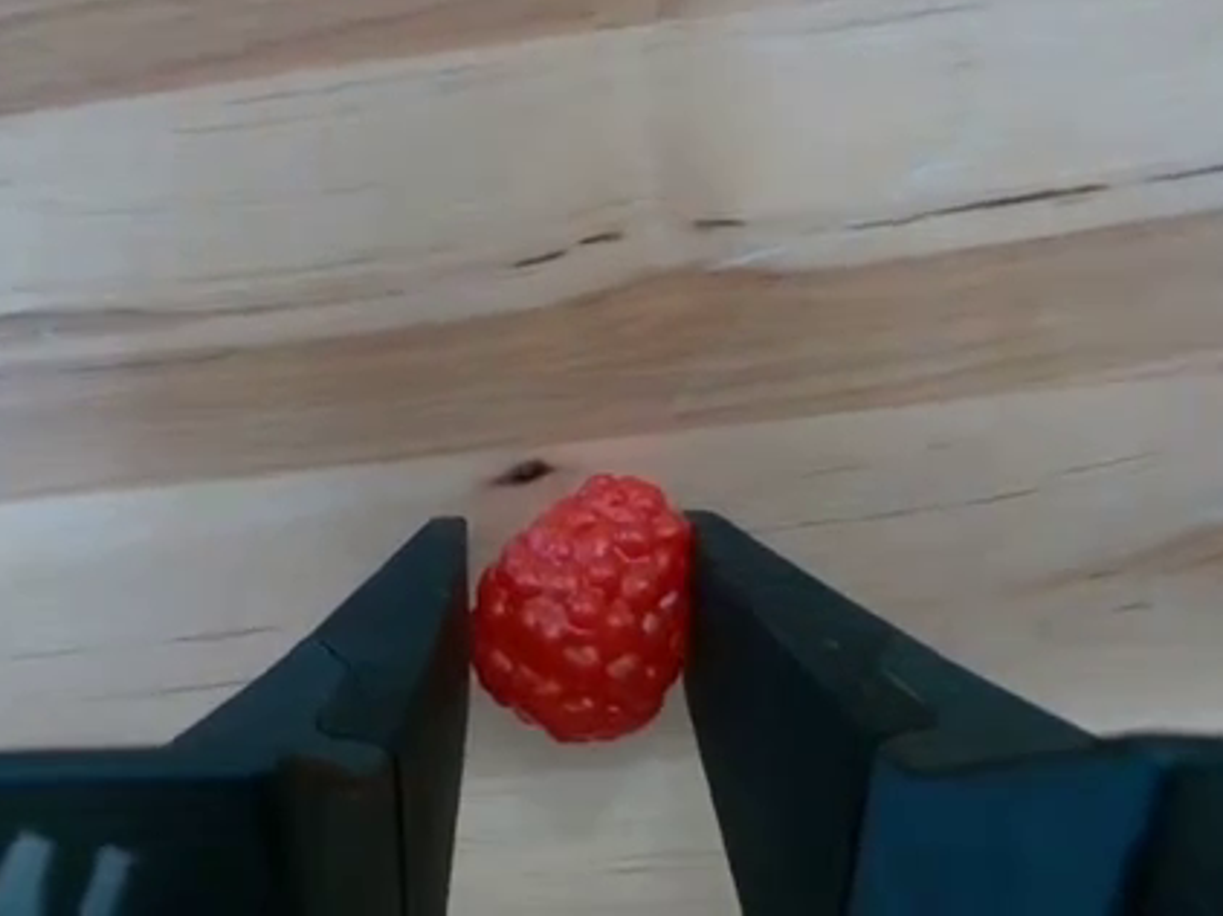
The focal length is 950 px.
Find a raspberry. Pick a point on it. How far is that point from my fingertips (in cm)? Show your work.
Where the fingertips would meet: pixel (586, 559), depth ~ 10.9 cm
Raspberry: pixel (583, 607), depth ~ 9.4 cm
Forward = object depth - fingertip depth = 9.4 - 10.9 = -1.5 cm
Right of the fingertips ~ -0.2 cm
Down from the fingertips ~ 0.2 cm
Straight-line distance = sqrt(forward**2 + right**2 + down**2) = sqrt((-1.5)**2 + (-0.2)**2 + 0.2**2) = 1.5 cm
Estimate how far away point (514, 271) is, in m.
0.105
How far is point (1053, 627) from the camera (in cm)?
11.4
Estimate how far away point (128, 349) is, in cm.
10.9
